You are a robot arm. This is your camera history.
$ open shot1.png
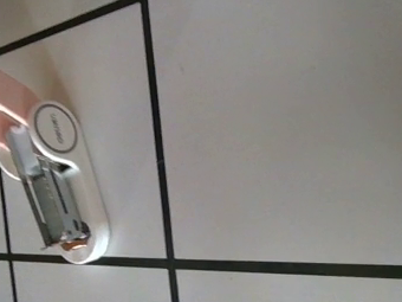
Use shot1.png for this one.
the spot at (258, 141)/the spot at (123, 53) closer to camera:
the spot at (258, 141)
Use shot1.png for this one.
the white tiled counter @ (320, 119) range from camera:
0.14 metres
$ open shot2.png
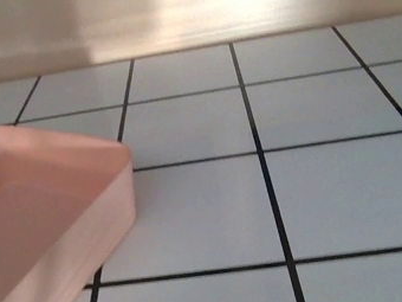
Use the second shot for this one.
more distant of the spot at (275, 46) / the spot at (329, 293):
the spot at (275, 46)
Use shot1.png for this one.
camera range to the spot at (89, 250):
0.19 metres
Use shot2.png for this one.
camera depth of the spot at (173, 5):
0.47 metres
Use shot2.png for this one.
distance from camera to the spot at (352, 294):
0.21 metres
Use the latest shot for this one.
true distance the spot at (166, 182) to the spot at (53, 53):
0.25 metres
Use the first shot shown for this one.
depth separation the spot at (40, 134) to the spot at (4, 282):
0.06 metres
